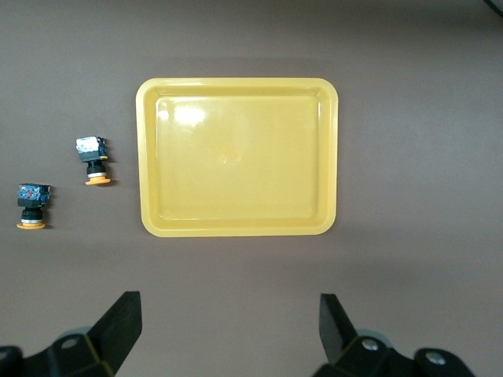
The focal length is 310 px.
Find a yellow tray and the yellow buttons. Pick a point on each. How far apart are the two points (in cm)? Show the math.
Yellow tray: at (236, 82), depth ≈ 49.9 cm
Yellow buttons: at (33, 204), depth ≈ 50.6 cm
Difference across the image ≈ 39.7 cm
Depth difference = 50.6 - 49.9 = 0.7 cm
Distance = sqrt(difference across the image^2 + depth difference^2) = sqrt(39.7^2 + 0.7^2) = 39.7 cm
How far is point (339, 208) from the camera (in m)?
0.55
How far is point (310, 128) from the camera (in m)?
0.54
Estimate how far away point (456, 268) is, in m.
0.57
